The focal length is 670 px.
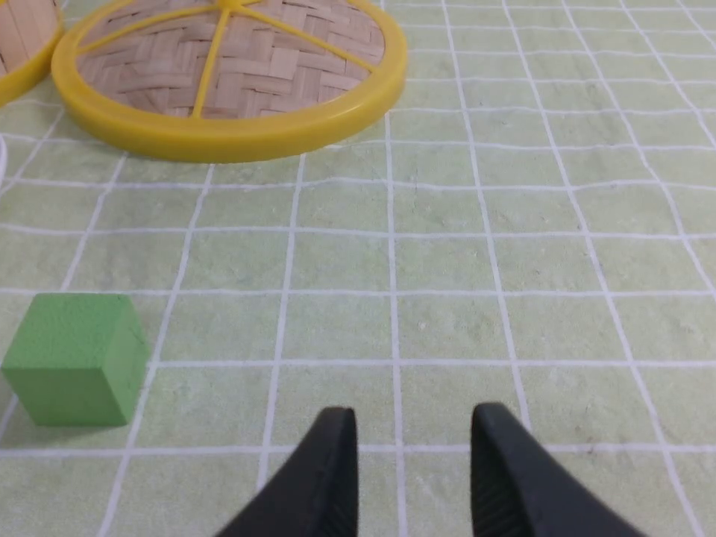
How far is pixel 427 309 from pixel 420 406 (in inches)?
2.07

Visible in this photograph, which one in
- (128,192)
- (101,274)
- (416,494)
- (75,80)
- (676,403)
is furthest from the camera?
(75,80)

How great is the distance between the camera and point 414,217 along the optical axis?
1.144ft

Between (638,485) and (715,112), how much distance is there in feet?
0.959

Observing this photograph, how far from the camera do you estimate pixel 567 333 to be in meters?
0.290

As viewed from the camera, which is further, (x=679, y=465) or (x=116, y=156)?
(x=116, y=156)

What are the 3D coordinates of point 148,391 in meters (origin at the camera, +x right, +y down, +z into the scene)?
(-0.081, 0.048, 0.267)

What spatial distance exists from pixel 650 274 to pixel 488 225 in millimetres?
81

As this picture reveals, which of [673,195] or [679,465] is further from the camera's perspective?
[673,195]

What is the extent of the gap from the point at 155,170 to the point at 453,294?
18.3 centimetres

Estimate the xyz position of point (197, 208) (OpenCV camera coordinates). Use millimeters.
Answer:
(-83, -31, 353)

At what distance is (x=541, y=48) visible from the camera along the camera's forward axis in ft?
1.625

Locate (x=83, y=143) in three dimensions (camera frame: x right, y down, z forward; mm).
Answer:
(-158, -72, 399)

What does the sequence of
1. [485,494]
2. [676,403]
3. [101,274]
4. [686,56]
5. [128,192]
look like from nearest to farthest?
[485,494] → [676,403] → [101,274] → [128,192] → [686,56]

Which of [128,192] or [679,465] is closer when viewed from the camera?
[679,465]

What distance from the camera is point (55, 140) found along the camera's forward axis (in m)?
0.399

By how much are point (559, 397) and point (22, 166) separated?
12.05 inches

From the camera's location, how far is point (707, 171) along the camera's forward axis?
0.380 metres

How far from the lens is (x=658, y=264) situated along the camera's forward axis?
1.058 feet

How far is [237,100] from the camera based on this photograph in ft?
1.291

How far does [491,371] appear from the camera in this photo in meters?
0.274

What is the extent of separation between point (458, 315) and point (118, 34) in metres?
0.299

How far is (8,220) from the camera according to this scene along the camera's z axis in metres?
0.345
